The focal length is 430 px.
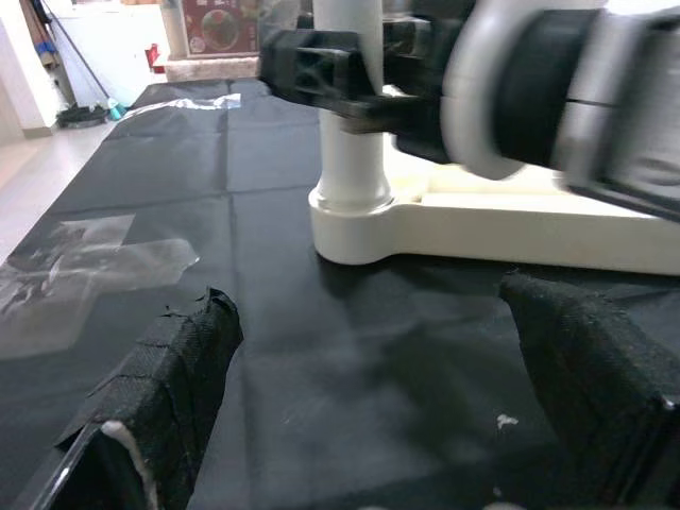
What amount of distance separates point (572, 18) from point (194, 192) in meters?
0.333

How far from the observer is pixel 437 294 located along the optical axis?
24.9 centimetres

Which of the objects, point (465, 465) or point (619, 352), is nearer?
point (619, 352)

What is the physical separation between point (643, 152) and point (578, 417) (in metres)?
0.072

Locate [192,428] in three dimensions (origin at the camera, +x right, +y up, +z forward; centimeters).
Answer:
(-2.6, -3.1, 7.6)

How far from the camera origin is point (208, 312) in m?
0.088

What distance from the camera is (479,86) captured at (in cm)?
12.9

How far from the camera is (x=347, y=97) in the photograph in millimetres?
151

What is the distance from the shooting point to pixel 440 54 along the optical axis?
0.474ft

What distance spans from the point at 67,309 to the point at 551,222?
28.6 cm

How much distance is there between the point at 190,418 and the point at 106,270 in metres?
0.245

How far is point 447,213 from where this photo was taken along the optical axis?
0.264 metres

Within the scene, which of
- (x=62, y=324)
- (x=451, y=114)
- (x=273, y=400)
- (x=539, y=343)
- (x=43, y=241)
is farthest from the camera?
(x=43, y=241)

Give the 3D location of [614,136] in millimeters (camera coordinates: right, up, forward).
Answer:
(70, 30, 110)

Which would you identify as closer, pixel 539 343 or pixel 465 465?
pixel 539 343

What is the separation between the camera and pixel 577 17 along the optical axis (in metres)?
0.118

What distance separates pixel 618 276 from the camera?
254 millimetres

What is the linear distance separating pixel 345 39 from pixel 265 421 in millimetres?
153

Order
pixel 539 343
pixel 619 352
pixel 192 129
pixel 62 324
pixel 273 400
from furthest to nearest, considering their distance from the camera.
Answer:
pixel 192 129
pixel 62 324
pixel 273 400
pixel 539 343
pixel 619 352

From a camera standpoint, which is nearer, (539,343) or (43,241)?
(539,343)

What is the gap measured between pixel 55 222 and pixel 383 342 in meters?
0.293

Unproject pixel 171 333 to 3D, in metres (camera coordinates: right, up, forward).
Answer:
(-0.031, -0.014, 0.077)

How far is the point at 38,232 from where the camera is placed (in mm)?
335
